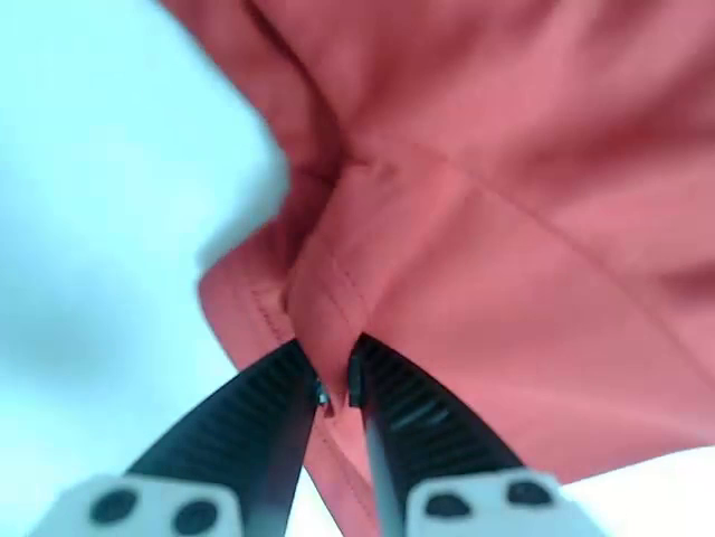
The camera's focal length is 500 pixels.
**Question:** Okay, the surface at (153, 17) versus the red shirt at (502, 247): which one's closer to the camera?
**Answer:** The surface at (153, 17)

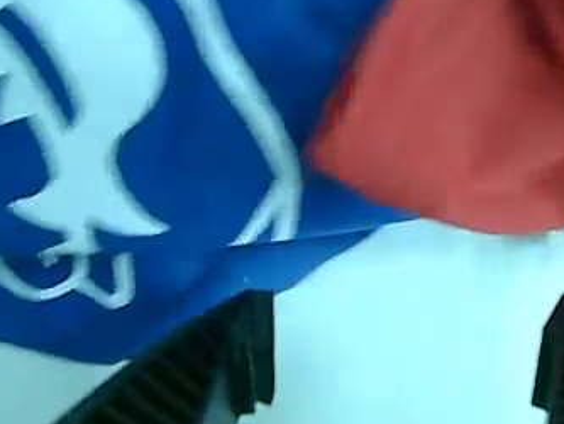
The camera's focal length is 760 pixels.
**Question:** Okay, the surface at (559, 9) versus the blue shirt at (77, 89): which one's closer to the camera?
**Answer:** The surface at (559, 9)

